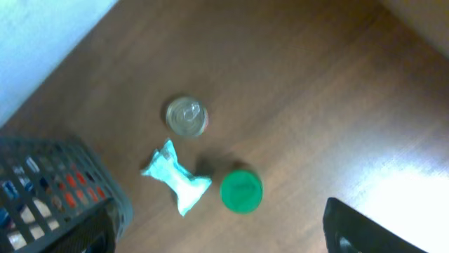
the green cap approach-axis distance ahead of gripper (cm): 21
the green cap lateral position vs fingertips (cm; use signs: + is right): +3
